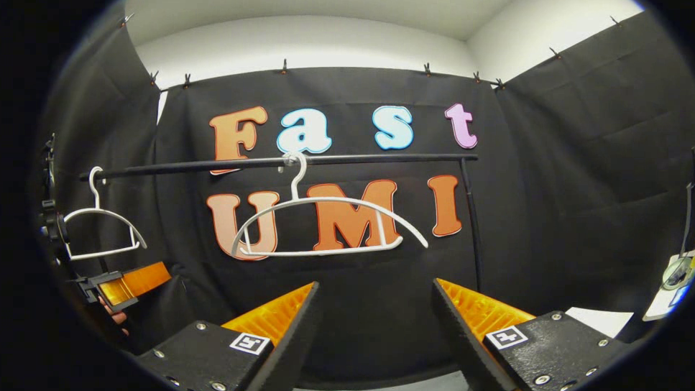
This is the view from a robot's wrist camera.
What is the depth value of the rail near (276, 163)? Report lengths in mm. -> 402
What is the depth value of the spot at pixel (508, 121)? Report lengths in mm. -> 1204
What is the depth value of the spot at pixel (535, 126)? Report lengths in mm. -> 1008
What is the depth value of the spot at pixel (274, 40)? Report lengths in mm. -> 1458
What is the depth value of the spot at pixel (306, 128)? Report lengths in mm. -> 1016
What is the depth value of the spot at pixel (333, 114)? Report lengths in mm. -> 1041
